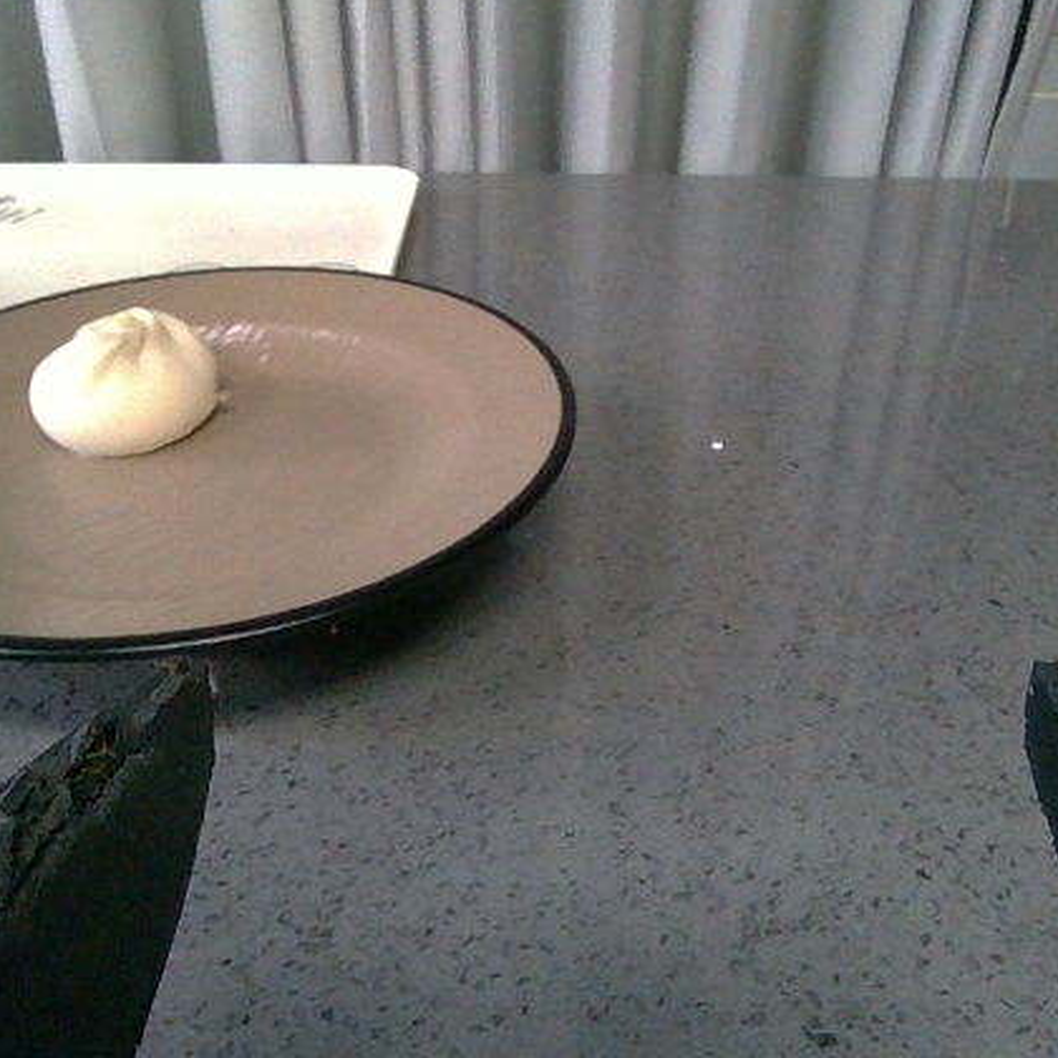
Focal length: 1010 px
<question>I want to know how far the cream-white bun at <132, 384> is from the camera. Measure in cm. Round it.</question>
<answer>It's roughly 30 cm from the lens.</answer>
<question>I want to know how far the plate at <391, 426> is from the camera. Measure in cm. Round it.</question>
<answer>It's roughly 33 cm from the lens.</answer>
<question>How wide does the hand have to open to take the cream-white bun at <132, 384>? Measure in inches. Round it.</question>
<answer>My estimate is 2 in.</answer>
